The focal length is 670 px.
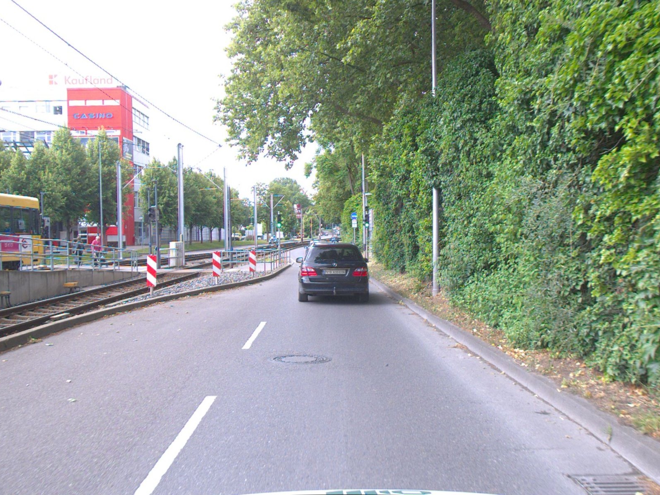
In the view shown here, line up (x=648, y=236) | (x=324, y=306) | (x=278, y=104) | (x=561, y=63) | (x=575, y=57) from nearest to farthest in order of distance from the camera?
(x=648, y=236), (x=575, y=57), (x=561, y=63), (x=324, y=306), (x=278, y=104)

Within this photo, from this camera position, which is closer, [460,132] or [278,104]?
[460,132]

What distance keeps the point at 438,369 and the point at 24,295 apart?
46.6ft

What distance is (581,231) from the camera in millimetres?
6630

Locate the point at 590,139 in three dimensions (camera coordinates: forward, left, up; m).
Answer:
(6.04, -2.38, 0.94)

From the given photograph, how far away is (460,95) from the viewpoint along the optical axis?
12.1 metres

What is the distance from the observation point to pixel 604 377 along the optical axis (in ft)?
21.1

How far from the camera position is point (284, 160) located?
27185mm

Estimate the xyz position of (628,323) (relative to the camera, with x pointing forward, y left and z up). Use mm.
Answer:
(5956, -2698, -651)

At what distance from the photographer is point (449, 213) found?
47.7 feet

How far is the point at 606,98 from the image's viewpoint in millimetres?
5469

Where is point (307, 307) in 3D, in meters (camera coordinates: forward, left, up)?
(15.36, 0.50, -1.32)

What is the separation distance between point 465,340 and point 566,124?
14.7 feet

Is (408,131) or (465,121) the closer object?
(465,121)

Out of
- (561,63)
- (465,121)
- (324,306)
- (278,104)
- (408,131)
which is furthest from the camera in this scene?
(278,104)

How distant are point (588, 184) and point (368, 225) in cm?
3764

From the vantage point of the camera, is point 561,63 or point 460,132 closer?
point 561,63

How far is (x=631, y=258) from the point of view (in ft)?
18.3

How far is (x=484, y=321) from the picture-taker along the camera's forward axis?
11082 millimetres

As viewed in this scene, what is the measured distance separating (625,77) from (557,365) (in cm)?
318

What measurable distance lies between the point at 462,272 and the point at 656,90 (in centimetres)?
832

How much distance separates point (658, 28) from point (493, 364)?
15.3ft

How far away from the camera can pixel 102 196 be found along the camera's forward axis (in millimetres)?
71075
